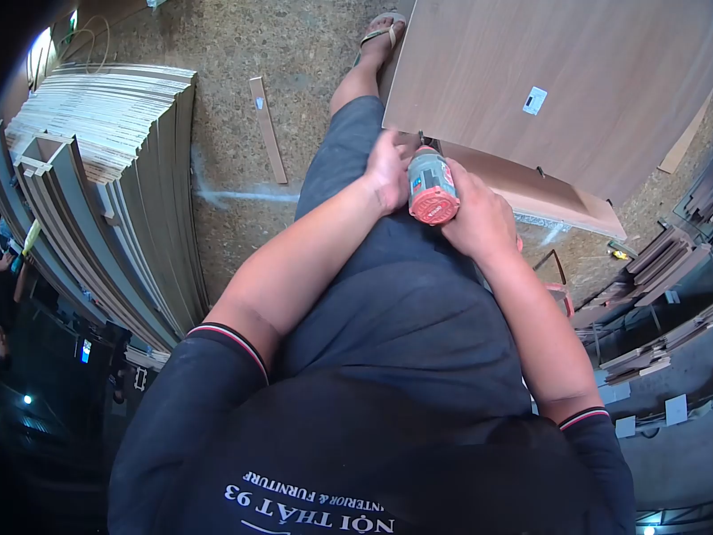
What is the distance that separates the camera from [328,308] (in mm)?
299

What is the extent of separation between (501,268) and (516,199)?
0.365m

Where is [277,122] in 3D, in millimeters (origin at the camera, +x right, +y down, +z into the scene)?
(-324, -559, 938)

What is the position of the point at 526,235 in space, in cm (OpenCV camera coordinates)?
(96.9, -18.7, 136.0)

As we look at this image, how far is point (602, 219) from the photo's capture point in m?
0.552

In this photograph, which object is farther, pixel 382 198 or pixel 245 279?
pixel 382 198

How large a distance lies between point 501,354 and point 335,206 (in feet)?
0.811

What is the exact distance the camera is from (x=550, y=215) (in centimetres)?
53.3

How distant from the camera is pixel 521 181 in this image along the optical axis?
1.991ft

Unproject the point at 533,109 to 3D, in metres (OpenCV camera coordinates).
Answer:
(0.278, -0.264, 0.326)

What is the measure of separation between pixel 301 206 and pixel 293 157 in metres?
0.801

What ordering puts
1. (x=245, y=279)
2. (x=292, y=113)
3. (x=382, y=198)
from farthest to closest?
(x=292, y=113) → (x=382, y=198) → (x=245, y=279)

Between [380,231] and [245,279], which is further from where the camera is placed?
[380,231]

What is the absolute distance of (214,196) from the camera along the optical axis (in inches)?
50.98

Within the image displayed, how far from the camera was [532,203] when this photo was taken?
1.778 ft

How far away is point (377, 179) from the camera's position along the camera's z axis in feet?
1.125

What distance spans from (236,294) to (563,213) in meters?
0.705

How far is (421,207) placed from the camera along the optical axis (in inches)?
11.90

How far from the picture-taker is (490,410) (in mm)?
189

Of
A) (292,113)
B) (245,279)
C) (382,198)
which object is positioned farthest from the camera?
(292,113)

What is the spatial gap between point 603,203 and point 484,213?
69.3cm

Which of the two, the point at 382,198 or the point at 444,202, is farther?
the point at 382,198

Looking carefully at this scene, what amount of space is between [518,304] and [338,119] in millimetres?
448
